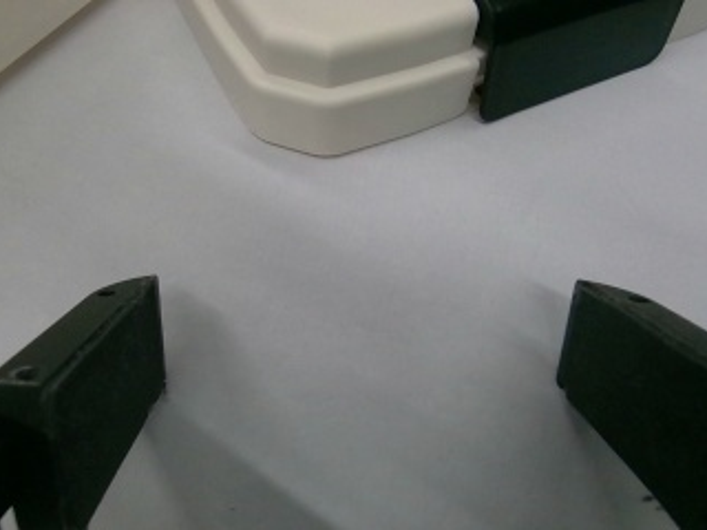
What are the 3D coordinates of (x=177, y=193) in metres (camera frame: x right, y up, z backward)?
(-0.045, 0.018, -0.119)

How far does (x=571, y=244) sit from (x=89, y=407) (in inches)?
4.23

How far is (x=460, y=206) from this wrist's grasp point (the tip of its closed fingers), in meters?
0.037

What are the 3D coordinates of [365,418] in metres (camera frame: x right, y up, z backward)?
(0.002, -0.031, -0.097)

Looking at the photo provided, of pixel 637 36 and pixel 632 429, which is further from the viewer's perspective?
pixel 637 36

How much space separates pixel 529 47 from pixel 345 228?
0.065m

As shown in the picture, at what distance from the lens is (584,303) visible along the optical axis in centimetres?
8.4

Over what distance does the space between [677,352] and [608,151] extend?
8.1 centimetres

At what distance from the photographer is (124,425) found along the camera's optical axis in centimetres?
7.1

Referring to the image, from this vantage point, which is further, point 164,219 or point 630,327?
point 164,219

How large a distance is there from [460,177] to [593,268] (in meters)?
0.038

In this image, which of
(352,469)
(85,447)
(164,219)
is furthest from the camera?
(164,219)

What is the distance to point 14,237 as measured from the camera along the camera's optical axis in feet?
0.362

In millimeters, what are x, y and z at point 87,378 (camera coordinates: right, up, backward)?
(-35, -15, -61)

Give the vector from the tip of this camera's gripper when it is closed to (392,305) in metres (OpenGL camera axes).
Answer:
(0.009, -0.001, 0.004)

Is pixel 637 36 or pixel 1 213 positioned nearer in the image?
pixel 1 213

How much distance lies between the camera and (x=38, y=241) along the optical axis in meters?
0.110

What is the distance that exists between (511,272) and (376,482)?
5.6 centimetres

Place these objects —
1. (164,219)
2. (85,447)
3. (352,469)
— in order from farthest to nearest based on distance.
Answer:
(164,219) > (352,469) > (85,447)

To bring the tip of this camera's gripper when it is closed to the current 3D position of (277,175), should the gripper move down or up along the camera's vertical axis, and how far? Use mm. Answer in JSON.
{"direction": "up", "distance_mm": 32}

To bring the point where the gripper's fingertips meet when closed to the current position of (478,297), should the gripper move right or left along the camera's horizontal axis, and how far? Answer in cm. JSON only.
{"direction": "right", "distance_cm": 2.9}

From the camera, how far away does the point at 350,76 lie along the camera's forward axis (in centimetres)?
11.2

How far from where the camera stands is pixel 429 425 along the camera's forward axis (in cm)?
9.8

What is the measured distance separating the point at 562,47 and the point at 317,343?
0.327 feet

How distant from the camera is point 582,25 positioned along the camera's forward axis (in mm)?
128

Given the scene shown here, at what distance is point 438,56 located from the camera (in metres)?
0.118

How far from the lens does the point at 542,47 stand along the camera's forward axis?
126 mm
